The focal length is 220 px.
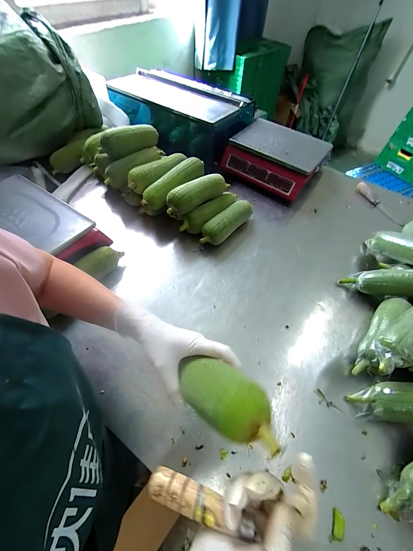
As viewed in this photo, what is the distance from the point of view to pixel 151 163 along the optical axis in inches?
26.62

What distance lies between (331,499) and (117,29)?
2002 millimetres

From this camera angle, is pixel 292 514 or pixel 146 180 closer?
pixel 292 514

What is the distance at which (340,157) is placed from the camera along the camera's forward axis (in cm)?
231.7

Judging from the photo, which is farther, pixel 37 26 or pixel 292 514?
pixel 37 26

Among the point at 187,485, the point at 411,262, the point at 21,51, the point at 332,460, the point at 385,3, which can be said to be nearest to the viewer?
the point at 187,485

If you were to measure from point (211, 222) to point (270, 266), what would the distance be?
19.6 cm

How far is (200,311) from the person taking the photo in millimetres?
528

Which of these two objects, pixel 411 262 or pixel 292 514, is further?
pixel 411 262

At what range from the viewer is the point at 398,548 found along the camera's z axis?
0.296 meters

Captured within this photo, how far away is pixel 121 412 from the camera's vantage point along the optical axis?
37.9 centimetres

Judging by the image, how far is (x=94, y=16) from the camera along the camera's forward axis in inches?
42.94

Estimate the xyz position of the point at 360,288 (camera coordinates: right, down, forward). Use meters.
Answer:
(0.369, 0.038, 0.557)

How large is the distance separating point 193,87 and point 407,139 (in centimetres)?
179.9

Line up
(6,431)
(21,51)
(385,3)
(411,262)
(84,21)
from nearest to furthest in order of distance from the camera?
1. (6,431)
2. (411,262)
3. (21,51)
4. (84,21)
5. (385,3)

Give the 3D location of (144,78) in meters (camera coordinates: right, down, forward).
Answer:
(-0.270, -0.831, 1.019)

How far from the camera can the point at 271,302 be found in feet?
1.765

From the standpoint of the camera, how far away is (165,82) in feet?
3.214

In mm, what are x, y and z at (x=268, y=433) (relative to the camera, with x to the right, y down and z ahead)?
(52, 134, 179)

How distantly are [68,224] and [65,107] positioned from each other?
0.528 m

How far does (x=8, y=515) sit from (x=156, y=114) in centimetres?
108.6

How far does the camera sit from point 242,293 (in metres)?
0.552

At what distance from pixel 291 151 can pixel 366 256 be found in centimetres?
39.5
